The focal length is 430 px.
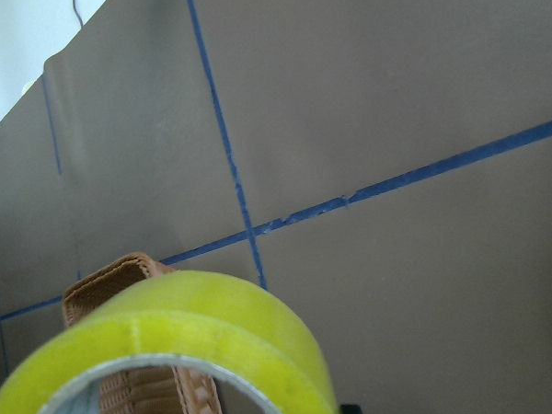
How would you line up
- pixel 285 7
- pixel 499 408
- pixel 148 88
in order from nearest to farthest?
1. pixel 499 408
2. pixel 285 7
3. pixel 148 88

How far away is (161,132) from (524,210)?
432mm

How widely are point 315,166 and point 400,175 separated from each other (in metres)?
0.087

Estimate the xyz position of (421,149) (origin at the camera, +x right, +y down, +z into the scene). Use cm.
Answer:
(12.0, -4.7, 34.8)

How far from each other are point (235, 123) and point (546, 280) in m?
0.332

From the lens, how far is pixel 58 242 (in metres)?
0.764

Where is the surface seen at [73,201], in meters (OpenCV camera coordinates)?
(-0.343, -0.010, 0.723)

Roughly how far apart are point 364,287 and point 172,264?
27.7 cm

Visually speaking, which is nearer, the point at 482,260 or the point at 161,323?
the point at 161,323

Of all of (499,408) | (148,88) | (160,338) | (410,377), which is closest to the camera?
(160,338)

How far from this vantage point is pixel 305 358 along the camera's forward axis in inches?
4.76

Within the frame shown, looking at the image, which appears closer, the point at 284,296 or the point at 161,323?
the point at 161,323

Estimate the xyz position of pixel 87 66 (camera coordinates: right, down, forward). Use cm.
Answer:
(-29.9, -22.3, 67.5)

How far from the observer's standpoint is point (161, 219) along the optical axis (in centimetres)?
57.0

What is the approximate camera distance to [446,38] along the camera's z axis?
33.2cm

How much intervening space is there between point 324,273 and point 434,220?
120mm

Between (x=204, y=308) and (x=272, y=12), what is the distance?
0.397 m

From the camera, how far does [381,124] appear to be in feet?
1.212

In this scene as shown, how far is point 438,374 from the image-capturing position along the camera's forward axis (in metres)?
0.347

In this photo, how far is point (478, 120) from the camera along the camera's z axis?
0.320m

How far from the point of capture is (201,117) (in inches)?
20.22

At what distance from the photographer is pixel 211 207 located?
0.510 meters

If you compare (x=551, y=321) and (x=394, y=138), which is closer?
(x=551, y=321)
